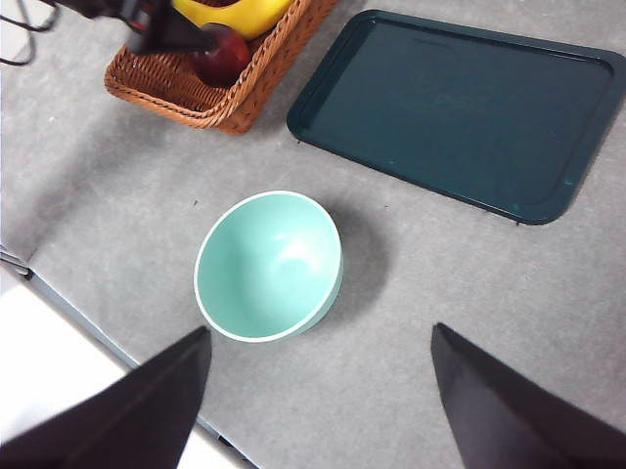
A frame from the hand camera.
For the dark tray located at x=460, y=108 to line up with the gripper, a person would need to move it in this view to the left.
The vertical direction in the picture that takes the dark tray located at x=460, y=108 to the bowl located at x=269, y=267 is down.
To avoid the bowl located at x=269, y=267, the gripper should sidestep right.
